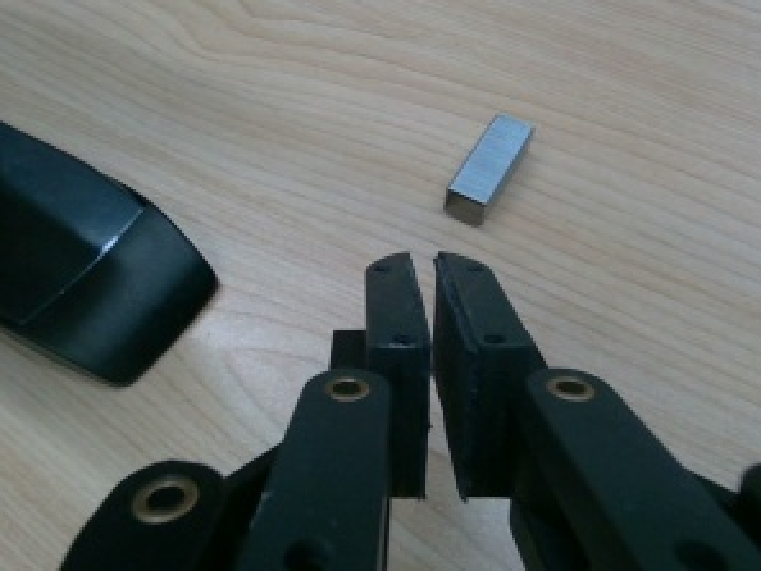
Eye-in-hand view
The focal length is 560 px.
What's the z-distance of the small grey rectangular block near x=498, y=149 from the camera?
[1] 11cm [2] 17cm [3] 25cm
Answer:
2
